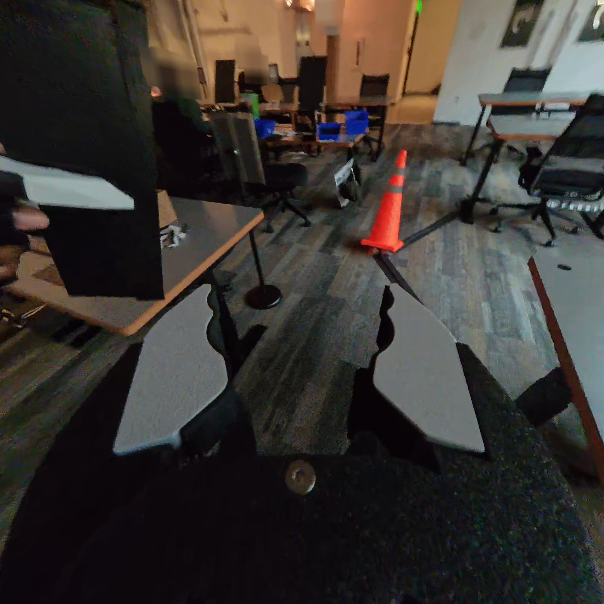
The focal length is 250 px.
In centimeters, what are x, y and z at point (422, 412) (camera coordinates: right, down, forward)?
(3.1, 2.8, 6.5)

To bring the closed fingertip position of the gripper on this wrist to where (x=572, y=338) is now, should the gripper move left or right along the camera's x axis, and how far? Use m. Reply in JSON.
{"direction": "right", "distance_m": 0.650}

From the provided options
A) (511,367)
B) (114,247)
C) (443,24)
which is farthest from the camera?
(443,24)

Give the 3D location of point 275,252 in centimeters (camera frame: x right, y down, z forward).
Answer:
(-23.8, -44.5, 229.3)

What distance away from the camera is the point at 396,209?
199.8 cm

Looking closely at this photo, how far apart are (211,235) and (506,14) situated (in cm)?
712.2

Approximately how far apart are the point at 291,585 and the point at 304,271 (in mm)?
2057

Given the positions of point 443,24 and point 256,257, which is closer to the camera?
point 256,257

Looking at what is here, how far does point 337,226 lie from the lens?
2.599 meters

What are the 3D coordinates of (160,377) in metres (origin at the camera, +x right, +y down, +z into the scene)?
(-0.041, 0.022, 0.074)

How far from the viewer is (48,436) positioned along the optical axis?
4.021ft

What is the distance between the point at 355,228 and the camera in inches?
100.34

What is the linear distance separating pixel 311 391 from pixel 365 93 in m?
5.018

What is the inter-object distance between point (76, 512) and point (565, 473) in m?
1.593

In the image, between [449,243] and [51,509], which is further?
[449,243]

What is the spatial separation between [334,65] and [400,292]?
581.1 cm

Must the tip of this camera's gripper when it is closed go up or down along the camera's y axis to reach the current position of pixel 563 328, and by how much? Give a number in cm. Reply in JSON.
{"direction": "down", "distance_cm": 7.7}

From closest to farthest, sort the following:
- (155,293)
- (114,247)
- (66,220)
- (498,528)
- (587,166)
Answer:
(498,528) < (66,220) < (114,247) < (155,293) < (587,166)

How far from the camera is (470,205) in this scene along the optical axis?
8.473ft

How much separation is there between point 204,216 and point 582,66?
24.174 ft

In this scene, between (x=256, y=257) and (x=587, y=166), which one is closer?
(x=256, y=257)

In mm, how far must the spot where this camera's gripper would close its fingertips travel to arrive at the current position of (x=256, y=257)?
1533

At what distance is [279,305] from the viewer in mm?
1795

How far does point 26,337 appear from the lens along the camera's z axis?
5.562ft

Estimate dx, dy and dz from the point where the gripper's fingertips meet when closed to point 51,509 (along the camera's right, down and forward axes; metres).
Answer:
(-0.046, 0.050, -0.095)

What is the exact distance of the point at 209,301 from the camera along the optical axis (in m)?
0.107

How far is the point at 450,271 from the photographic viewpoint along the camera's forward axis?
6.487 feet
